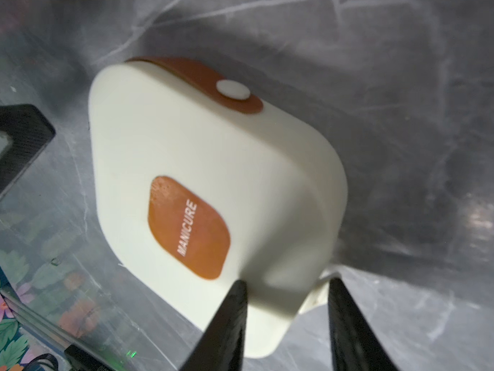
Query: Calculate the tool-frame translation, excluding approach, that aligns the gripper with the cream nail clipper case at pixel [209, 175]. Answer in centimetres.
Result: left by 2.2 cm and up by 4.7 cm
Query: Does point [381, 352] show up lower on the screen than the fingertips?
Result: yes
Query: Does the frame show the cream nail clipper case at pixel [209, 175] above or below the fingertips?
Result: above
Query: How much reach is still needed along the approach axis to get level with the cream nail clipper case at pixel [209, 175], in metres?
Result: about 0.006 m
